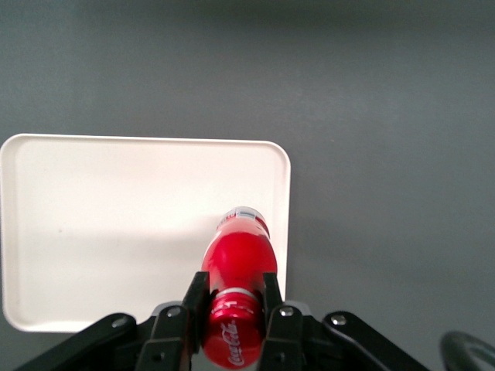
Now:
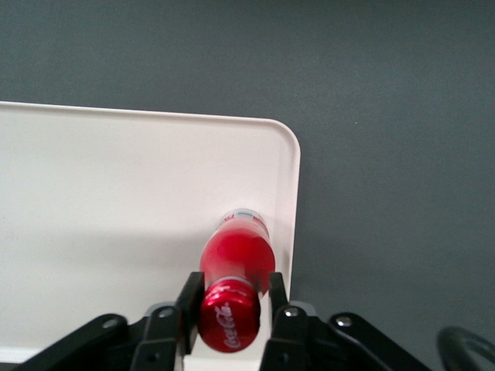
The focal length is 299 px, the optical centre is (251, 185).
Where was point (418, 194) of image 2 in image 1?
[383, 194]
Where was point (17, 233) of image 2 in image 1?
[73, 234]
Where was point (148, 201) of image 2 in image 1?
[173, 207]
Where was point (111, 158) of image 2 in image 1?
[144, 175]
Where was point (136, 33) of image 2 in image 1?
[159, 77]
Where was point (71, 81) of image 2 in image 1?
[110, 116]
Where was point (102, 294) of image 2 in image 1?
[140, 280]
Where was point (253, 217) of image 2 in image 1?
[254, 217]
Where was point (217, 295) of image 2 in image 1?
moved
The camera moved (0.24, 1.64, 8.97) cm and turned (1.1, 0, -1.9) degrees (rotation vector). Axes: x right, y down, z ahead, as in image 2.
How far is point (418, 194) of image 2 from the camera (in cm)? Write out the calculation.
In image 1: (383, 194)
Lens distortion: small
Without the rotation = (383, 194) rotated by (-1.1, 0, 1.9) degrees = (383, 204)
Shift in x = 383 - 418 = -35 px
Pixels from centre = 383 - 251 = 132 px
Depth = (focal length * move right - pixels from centre * move ahead) / shift = (299 * 0.24 - 132 * 8.97) / (-35) = (71.76 - 1184.04) / (-35) = -1112.28 / (-35) = 31.8 cm
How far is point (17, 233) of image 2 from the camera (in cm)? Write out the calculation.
In image 1: (73, 234)
Lens distortion: small
Without the rotation = (73, 234) rotated by (-1.1, 0, 1.9) degrees = (71, 234)
Shift in x = 71 - 17 = 54 px
Pixels from centre = 71 - 251 = -180 px
Depth = (focal length * move right - pixels from centre * move ahead) / shift = (299 * 0.24 - (-180) * 8.97) / 54 = (71.76 - (-1614.6)) / 54 = 1686.36 / 54 = 31.2 cm
